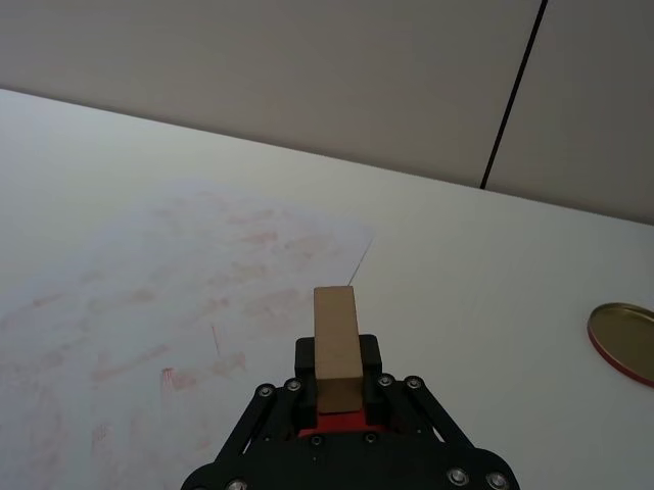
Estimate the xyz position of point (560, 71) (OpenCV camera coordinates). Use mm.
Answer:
(196, -145, 332)

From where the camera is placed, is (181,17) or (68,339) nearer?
(68,339)

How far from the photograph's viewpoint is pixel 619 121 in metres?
0.341

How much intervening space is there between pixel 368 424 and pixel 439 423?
30 mm

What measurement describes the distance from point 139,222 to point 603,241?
1.343 feet

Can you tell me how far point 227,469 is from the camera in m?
0.104

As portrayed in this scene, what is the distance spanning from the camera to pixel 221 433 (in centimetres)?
21.3

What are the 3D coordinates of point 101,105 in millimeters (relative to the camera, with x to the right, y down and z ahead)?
(-283, -177, 506)

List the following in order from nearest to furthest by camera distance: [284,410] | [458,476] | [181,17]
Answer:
[458,476]
[284,410]
[181,17]

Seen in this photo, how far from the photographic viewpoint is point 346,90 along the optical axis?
0.399 metres

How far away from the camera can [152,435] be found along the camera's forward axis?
0.209 m

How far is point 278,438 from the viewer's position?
4.93 inches

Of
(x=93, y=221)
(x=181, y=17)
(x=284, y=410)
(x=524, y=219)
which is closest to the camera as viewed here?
(x=284, y=410)

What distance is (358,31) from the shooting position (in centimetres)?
36.2

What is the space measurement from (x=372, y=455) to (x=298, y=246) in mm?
233

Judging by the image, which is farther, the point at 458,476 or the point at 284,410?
the point at 284,410

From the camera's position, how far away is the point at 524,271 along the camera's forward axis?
12.81 inches

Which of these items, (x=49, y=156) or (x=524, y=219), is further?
(x=49, y=156)

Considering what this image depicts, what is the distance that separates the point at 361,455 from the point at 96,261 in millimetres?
273

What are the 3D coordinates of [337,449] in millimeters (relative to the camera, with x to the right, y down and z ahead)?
(3, 56, 110)

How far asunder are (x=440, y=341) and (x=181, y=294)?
18.2 cm

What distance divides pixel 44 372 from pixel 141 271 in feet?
0.297

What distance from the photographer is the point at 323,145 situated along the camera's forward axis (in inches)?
17.55
